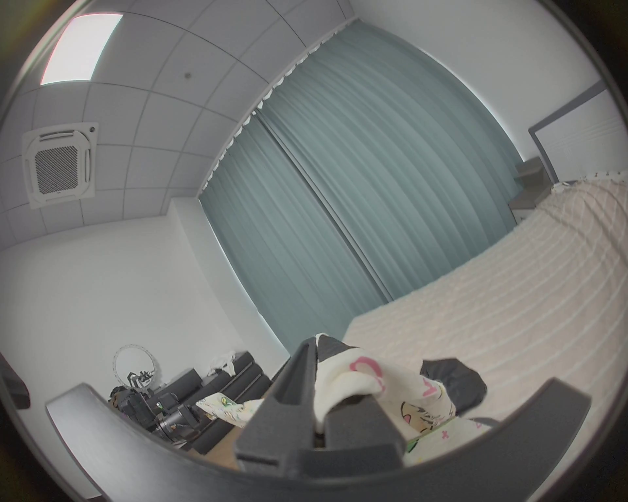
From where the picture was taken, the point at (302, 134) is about 1472 millimetres away.
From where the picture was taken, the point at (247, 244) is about 2059 millimetres away.
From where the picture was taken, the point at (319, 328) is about 1854 millimetres away.
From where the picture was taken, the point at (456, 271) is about 887 millimetres away.
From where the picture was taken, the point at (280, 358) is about 2021 millimetres away.
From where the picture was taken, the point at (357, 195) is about 1396 millimetres away.
